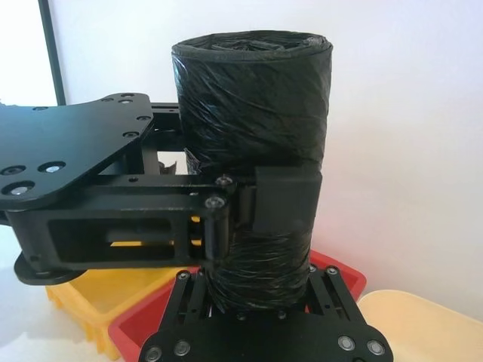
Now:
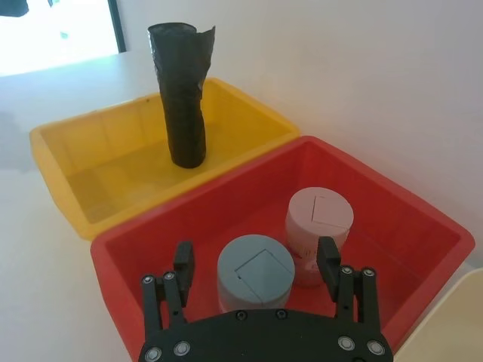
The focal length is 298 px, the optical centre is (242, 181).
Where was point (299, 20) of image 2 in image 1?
hidden
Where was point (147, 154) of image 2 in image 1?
hidden
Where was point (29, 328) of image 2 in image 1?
out of view
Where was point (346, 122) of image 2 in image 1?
hidden
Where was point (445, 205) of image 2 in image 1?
[348, 260]
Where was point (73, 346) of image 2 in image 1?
out of view
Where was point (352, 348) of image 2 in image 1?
on the gripper
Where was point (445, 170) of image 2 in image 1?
[342, 236]
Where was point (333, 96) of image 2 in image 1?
hidden
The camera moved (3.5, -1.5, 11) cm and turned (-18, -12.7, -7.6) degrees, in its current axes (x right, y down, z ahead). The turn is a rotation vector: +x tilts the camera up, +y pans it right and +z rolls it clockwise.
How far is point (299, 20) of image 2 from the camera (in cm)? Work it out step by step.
Match in image 1: hidden, so can't triangulate
Depth by eye: about 37.8 cm
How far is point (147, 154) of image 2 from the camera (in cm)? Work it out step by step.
Match in image 1: hidden, so can't triangulate
Depth by eye: about 41.7 cm
